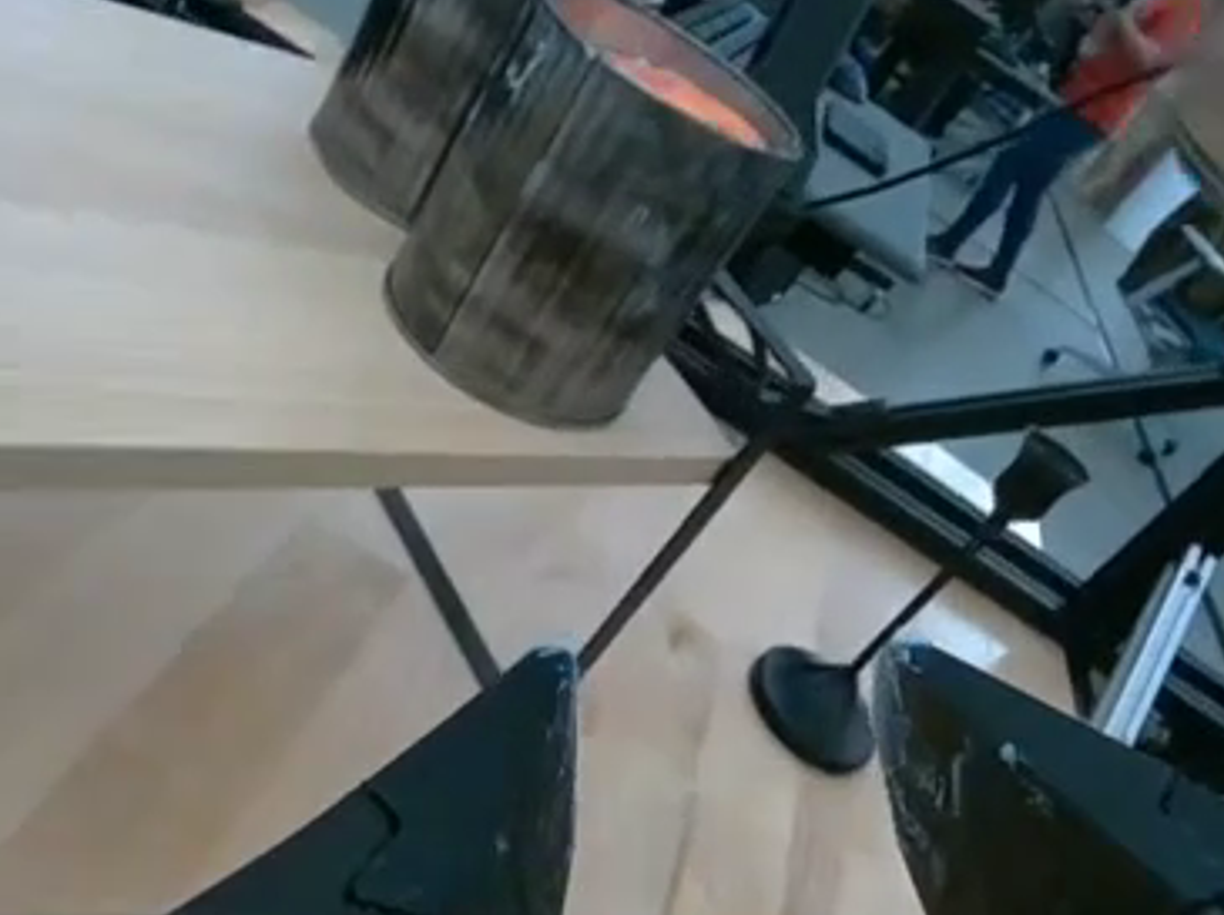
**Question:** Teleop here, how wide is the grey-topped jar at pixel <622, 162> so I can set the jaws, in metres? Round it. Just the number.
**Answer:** 0.07

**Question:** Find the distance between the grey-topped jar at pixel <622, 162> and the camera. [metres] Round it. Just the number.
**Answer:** 0.24

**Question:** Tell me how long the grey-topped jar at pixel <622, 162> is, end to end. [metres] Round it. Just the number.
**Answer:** 0.11

